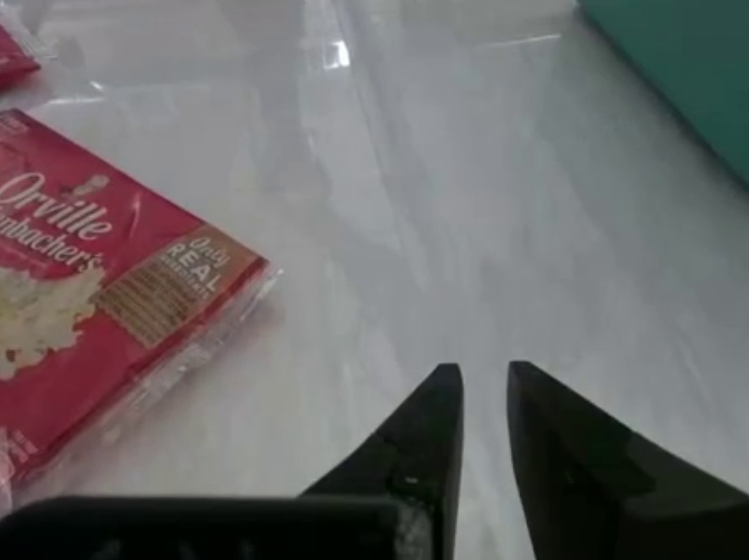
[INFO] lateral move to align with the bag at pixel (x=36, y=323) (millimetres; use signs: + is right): -129
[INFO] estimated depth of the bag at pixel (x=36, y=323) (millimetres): 164
